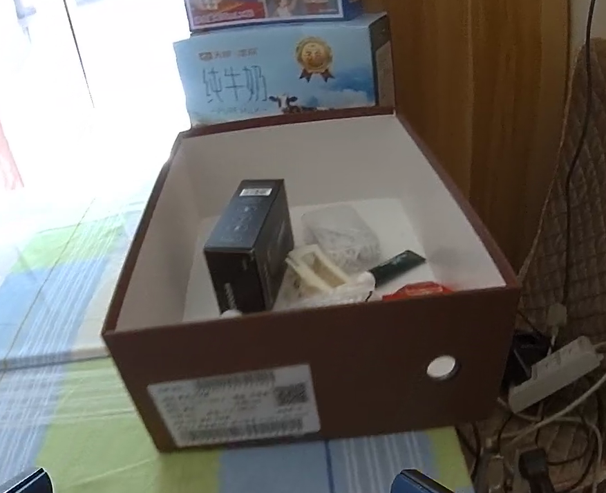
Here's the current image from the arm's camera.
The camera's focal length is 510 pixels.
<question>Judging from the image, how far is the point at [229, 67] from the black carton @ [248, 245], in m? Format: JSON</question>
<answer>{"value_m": 0.344}</answer>
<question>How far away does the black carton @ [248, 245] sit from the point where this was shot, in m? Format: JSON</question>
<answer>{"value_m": 0.408}</answer>
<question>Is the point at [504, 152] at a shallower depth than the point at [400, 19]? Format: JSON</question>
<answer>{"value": false}</answer>
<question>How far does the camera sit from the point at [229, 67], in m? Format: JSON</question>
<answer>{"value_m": 0.653}</answer>
